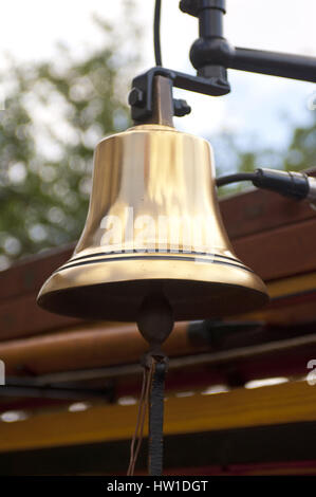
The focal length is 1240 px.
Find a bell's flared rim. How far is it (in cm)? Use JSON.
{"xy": [146, 275], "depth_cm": 130.6}
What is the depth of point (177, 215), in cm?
141.2
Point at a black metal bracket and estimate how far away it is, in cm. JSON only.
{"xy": [177, 81], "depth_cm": 140.6}
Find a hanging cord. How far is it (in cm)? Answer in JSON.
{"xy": [141, 415], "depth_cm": 132.6}
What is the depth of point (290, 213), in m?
1.856
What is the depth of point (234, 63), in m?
1.417
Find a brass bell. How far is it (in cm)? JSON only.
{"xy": [152, 236], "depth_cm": 137.0}
